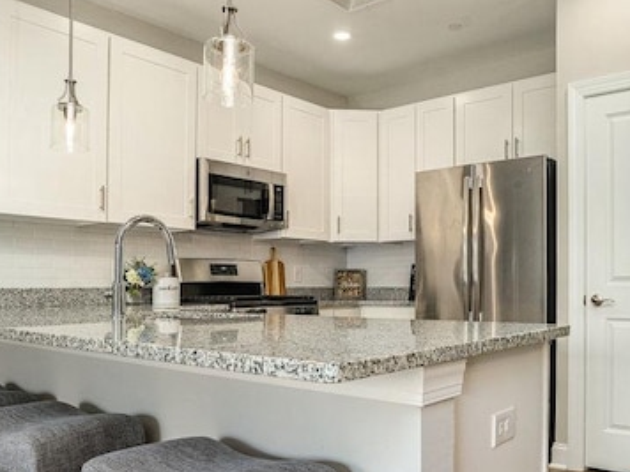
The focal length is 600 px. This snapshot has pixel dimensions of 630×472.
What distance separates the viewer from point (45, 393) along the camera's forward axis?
2.21m

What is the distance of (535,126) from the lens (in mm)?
3733

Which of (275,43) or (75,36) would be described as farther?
(275,43)

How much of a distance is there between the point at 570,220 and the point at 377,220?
5.37ft

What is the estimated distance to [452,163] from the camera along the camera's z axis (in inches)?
164

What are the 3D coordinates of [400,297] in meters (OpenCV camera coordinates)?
(0.70, 0.50, 4.75)

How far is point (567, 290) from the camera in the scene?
3.19 m

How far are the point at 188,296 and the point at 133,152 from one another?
3.26 feet

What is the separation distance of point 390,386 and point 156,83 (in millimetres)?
2853

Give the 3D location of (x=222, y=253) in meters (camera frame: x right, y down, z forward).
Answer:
(-0.64, 0.13, 4.24)

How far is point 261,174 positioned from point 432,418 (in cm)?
304

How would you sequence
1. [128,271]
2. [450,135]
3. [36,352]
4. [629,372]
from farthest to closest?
[450,135] → [128,271] → [629,372] → [36,352]

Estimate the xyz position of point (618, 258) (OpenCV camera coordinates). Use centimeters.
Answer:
(159, 12, 303)

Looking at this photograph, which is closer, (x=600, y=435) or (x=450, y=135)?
(x=600, y=435)

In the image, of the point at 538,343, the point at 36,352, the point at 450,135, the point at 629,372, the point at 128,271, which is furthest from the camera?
the point at 450,135

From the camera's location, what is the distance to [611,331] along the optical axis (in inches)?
119

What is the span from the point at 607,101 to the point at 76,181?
2.78m

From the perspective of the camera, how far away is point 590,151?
124 inches

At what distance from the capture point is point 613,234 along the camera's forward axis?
3.05 metres

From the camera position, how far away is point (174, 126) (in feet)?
11.9

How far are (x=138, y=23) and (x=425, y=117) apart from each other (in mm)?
1997

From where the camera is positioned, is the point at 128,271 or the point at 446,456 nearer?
the point at 446,456

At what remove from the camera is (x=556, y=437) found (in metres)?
3.21
